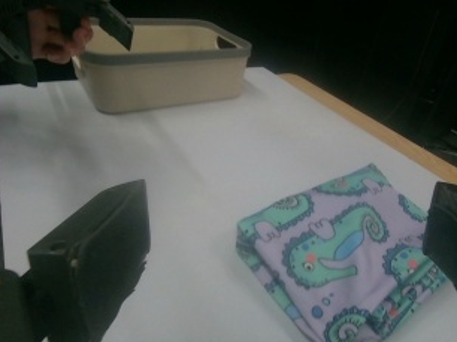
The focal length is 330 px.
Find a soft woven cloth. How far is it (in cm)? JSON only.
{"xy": [329, 244], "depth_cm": 28.0}
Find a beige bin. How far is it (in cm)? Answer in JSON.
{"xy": [182, 66], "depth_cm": 47.8}
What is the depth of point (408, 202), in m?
0.349
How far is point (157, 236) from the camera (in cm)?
30.2
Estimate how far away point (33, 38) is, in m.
0.306
